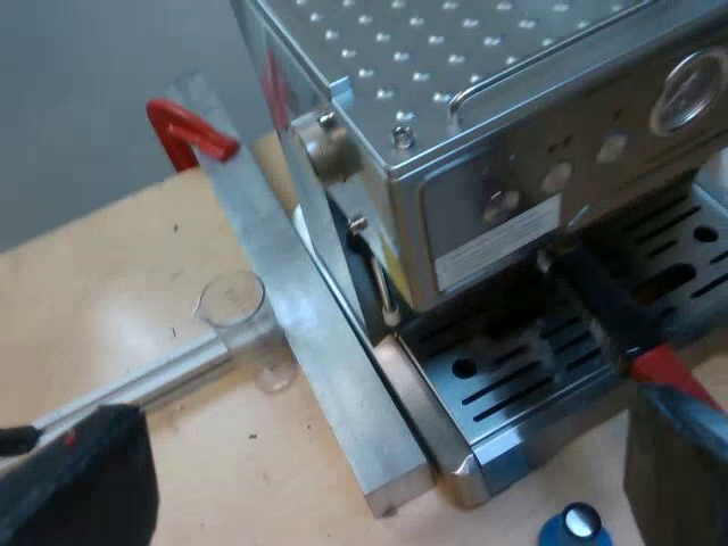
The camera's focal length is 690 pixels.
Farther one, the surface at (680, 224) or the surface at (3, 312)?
When the surface at (680, 224) and the surface at (3, 312) are compared by camera distance, the farther is the surface at (3, 312).
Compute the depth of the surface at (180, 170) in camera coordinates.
In camera coordinates, the surface at (180, 170) has a depth of 79.2cm.
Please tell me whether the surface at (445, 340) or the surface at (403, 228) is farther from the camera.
Between the surface at (445, 340) and the surface at (403, 228), the more distant from the lens is the surface at (445, 340).
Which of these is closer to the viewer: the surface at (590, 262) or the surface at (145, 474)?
Of the two, the surface at (590, 262) and the surface at (145, 474), the one nearest the camera is the surface at (145, 474).
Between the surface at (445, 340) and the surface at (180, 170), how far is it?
As the crow flies, the surface at (180, 170) to the surface at (445, 340) is 41.8cm.
